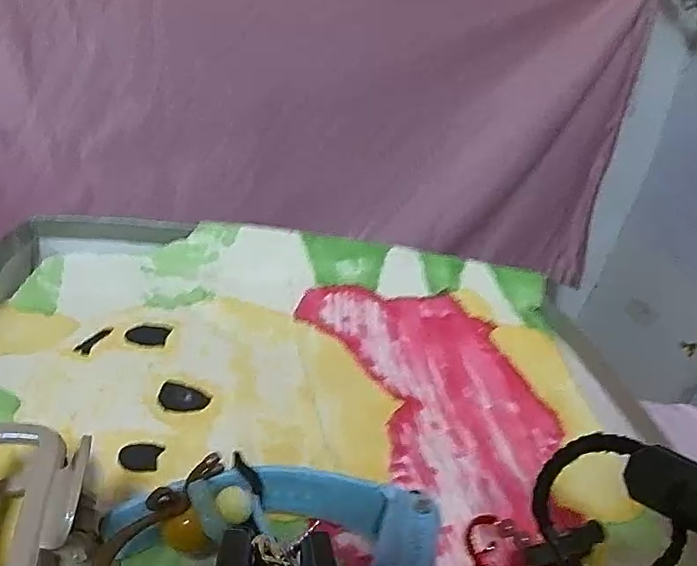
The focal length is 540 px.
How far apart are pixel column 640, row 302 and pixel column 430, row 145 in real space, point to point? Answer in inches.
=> 28.7 in
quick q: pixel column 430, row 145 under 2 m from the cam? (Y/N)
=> Y
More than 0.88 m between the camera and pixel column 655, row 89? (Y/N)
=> Y
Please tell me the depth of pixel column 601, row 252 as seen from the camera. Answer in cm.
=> 137.2 cm
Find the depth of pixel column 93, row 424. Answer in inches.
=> 7.5 in
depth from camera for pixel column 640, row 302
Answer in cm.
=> 128.7 cm
